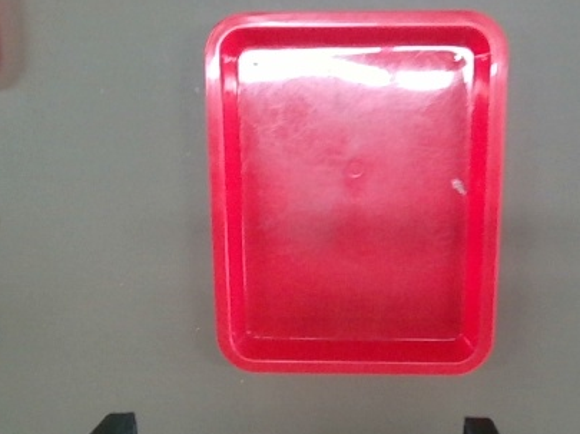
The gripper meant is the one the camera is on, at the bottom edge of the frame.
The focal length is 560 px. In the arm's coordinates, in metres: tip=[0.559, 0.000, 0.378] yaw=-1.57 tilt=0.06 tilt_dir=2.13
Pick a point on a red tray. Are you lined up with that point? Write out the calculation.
Red tray: pixel (221, 211)
Where the gripper would land: (346, 233)
Error right in the picture ≈ -0.115 m
Error up in the picture ≈ 0.026 m
Picture right, in the arm's axes = (cos(yaw), sin(yaw)) = (cos(-1.57), sin(-1.57)) = (0.001, -1.000)
Picture up, in the arm's axes = (-sin(yaw), cos(yaw)) = (1.000, 0.001)
Move = error right · picture right + error up · picture up = -0.115 · (0.001, -1.000) + 0.026 · (1.000, 0.001) = (0.026, 0.115) m
Goal = tip + move = (0.559, 0.000) + (0.026, 0.115) = (0.585, 0.115) m
Length of the move = √(0.026² + 0.115²) = 0.118 m
Lined up (within 0.02 m)? 0.118 ≥ 0.02, so no
